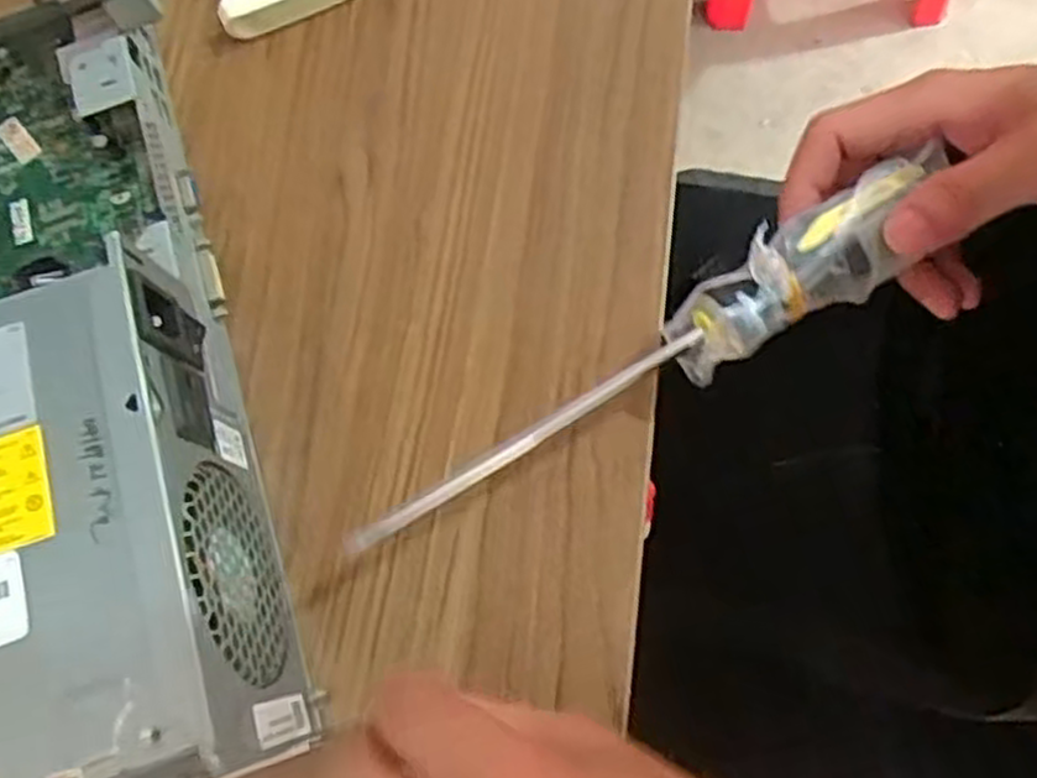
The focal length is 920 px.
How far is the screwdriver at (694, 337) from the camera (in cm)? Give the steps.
Edge pixels: (346, 540), (890, 248)
Actual size parallel to the image plane ≈ 21.7 cm
Apparent size = √((890 − 346)² + (540 − 248)²) = 617 px
Depth = focal length × actual size / apparent size = 920 × 21.7 / 617 = 32.4 cm
